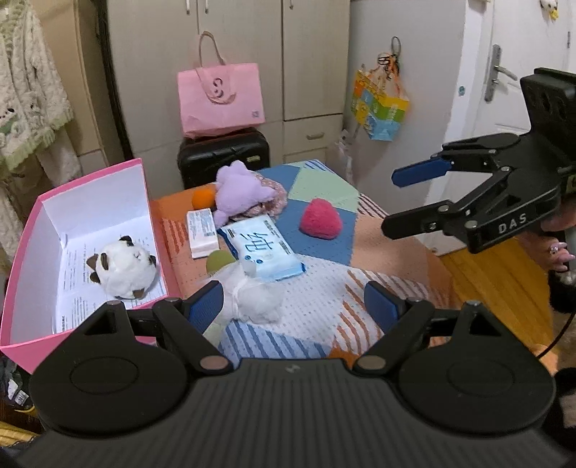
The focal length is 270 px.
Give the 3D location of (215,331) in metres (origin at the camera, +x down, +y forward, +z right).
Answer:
(0.121, 0.274, -0.084)

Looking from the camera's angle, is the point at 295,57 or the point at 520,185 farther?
the point at 295,57

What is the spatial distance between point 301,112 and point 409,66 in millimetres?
562

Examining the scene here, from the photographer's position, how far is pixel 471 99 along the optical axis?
2.215 ft

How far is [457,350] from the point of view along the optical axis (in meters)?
0.057

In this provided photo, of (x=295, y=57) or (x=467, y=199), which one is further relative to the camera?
(x=295, y=57)

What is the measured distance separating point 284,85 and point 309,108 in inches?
7.05

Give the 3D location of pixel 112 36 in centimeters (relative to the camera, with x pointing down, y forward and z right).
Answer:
(-68.5, 64.2, -65.6)

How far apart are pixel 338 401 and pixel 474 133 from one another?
103.4cm

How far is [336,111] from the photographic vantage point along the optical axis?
1.277 m

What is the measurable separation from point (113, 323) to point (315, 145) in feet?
4.474

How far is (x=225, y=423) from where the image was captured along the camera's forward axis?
0.133 feet

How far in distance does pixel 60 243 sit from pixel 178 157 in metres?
0.656

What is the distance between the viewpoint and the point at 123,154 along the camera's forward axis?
1.145m

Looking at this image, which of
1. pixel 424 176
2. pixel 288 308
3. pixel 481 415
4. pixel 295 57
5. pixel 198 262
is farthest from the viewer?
pixel 295 57

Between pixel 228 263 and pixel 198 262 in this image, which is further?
pixel 198 262

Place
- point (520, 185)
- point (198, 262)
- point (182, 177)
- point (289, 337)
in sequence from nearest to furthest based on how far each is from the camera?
point (520, 185) < point (289, 337) < point (198, 262) < point (182, 177)

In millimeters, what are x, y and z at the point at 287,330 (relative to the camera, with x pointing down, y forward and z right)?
(118, 278, -4)

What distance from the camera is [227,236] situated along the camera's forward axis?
37.2 centimetres

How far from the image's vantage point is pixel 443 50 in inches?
24.82

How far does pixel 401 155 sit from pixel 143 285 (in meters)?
1.001

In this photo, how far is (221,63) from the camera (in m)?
0.906

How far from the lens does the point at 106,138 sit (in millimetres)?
996
